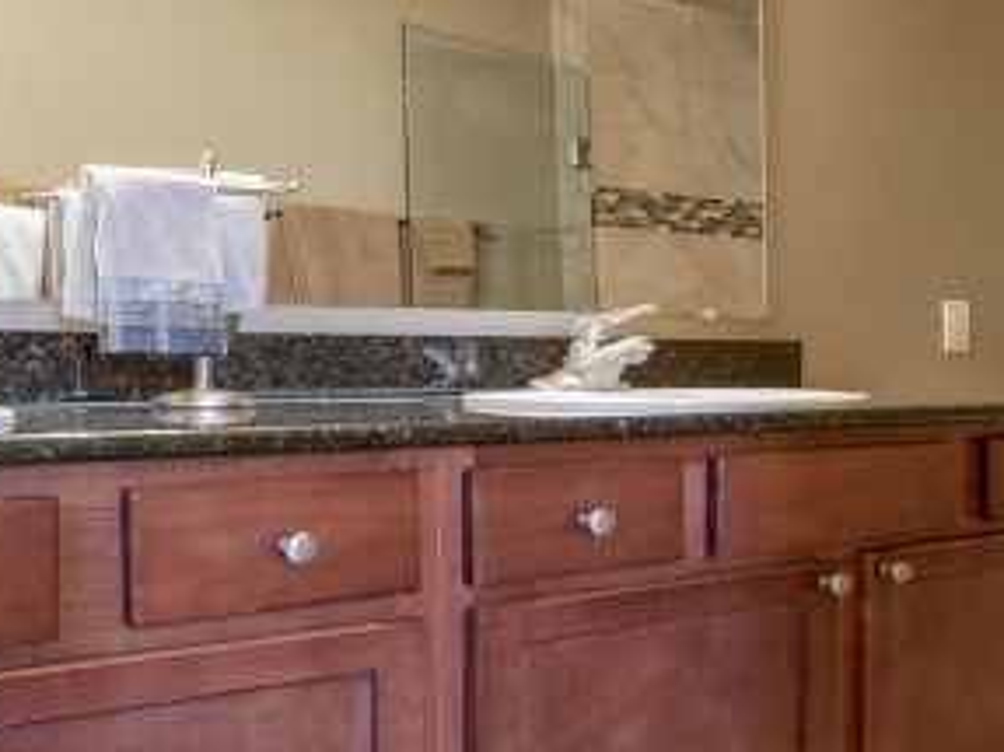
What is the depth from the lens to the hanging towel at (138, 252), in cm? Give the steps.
Edges: (148, 168), (148, 356)
Physical size across the view ≈ 21.2 cm
Size in the image = 356 − 168 = 188 px
Focal length ≈ 1490 px
Depth = focal length × physical size ÷ size in the image = 1490 × 21.2 ÷ 188 = 168.0 cm
